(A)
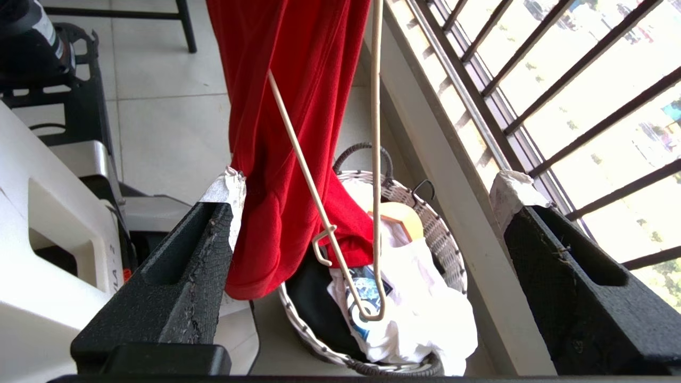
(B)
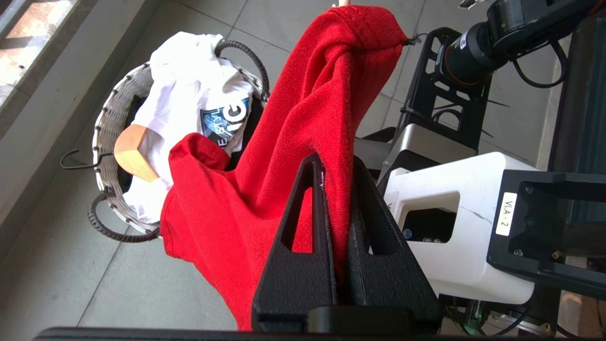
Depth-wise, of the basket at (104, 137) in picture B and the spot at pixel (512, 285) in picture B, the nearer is the spot at pixel (512, 285) in picture B.
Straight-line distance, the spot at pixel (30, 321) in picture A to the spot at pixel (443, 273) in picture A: 64.9 centimetres.
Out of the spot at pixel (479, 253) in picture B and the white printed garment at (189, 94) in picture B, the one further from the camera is the white printed garment at (189, 94) in picture B.
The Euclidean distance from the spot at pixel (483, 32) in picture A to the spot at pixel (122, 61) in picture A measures 112.9 centimetres.
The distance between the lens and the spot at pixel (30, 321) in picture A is 22.7 centimetres.
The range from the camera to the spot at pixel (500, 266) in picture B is 26.7 centimetres.
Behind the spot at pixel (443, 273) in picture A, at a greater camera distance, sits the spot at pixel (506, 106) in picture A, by 23.9 centimetres.
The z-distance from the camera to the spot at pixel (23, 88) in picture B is 65.5 centimetres.
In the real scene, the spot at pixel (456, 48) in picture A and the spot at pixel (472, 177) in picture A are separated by 40.8 centimetres, point to point.
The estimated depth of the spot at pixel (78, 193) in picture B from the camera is 88.0 centimetres.
